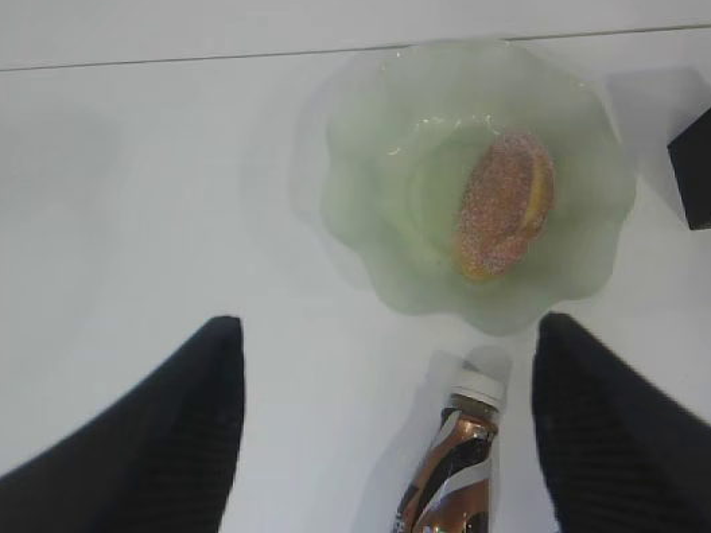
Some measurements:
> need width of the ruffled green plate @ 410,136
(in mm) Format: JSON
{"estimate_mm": 212}
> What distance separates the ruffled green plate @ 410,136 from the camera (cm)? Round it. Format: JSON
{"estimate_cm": 52}
